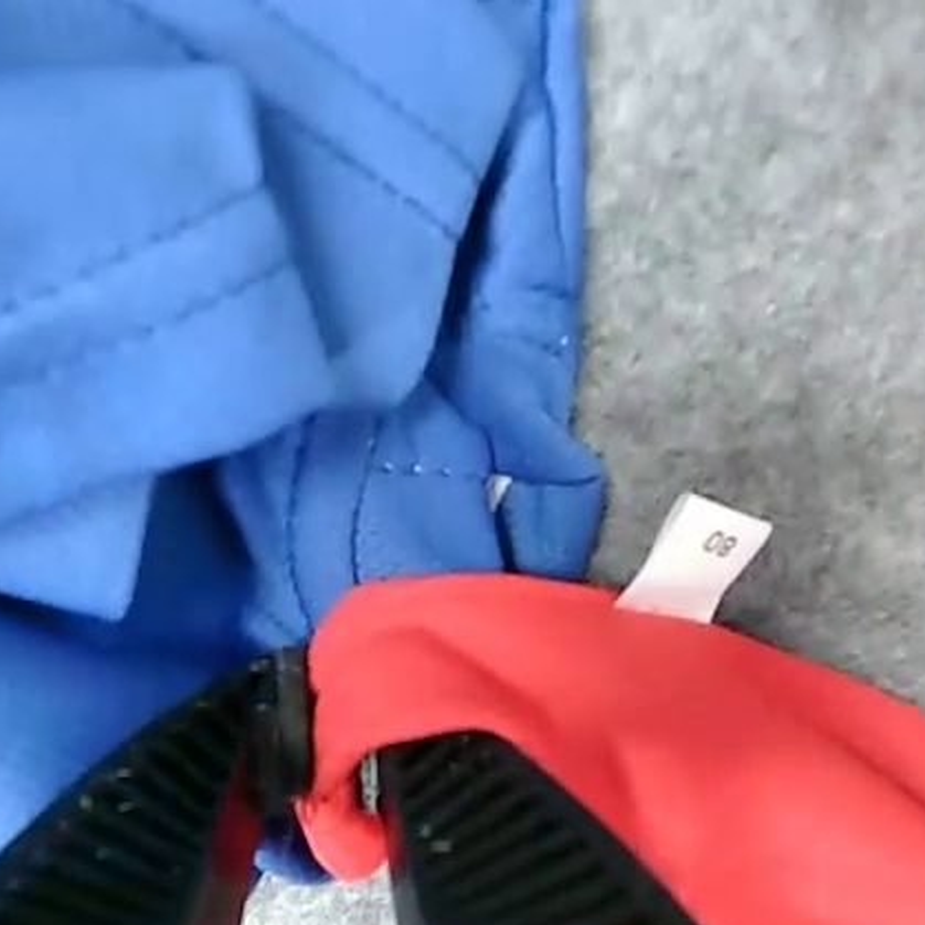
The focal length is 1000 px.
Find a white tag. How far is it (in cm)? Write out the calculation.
Location: (705, 546)
Edge pixels: (667, 612), (729, 508)
Size in the image = √((729 - 667)² + (612 - 508)²) = 121 px
Real size ≈ 1.6 cm
Depth = focal length · real size / size in the image = 1000 · 1.6 / 121 = 13.2 cm
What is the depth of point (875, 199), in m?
0.117
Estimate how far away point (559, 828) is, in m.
0.096
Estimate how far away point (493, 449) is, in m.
0.119
